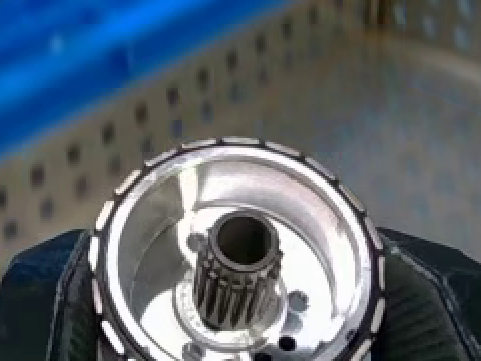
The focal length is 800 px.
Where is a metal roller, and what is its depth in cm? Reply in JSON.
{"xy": [237, 293], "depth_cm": 8.2}
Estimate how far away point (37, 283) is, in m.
0.081
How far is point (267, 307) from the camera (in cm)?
8.6
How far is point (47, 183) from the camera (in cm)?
27.4
